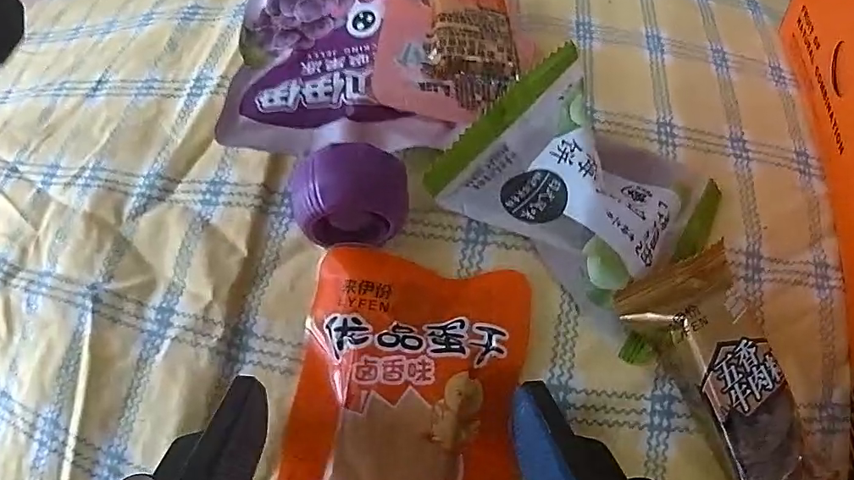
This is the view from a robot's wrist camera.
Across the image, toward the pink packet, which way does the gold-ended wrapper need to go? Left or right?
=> Left.
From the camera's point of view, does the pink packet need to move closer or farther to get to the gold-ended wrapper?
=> Closer.
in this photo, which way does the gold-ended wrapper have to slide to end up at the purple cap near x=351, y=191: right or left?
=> Left.
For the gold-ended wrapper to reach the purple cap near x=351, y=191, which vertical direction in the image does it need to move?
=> Up.
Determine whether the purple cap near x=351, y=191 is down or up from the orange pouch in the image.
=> Up.
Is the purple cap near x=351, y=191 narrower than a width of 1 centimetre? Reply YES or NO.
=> NO.
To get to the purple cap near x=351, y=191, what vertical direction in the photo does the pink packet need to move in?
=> Down.
